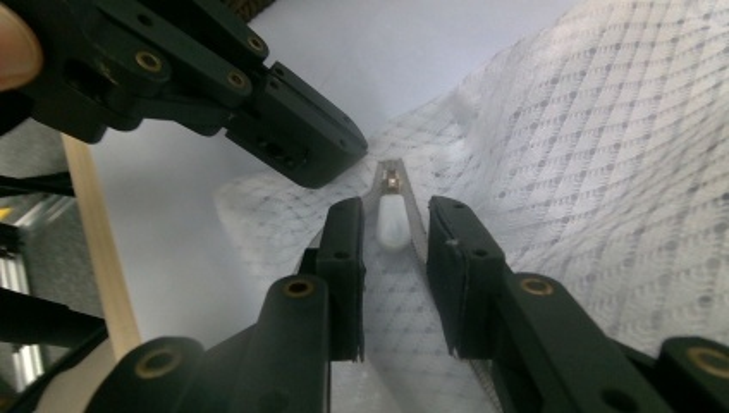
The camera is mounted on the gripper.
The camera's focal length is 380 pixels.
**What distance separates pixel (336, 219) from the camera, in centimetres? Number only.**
9.4

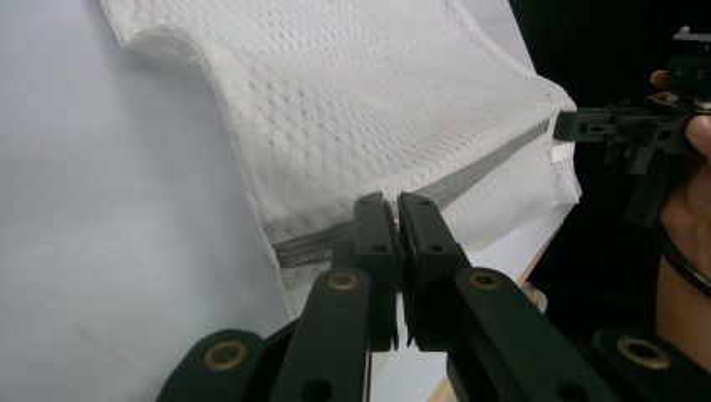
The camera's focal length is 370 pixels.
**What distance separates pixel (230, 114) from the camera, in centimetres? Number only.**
12.6

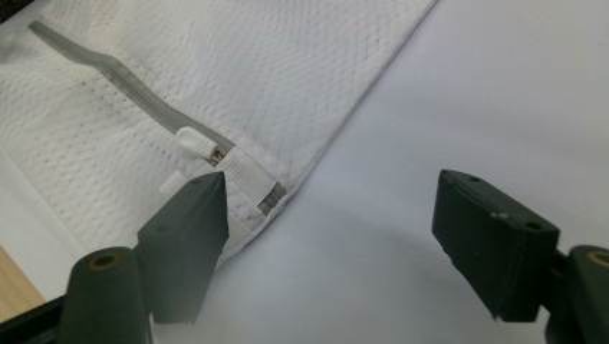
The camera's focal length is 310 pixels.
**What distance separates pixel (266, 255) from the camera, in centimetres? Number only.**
14.1

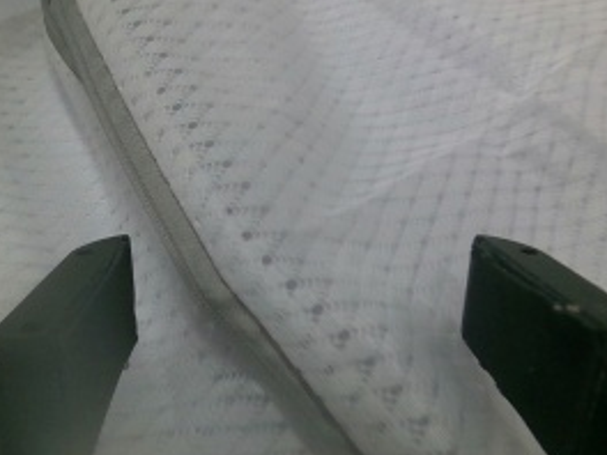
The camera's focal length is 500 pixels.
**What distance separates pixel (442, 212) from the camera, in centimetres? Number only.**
13.9

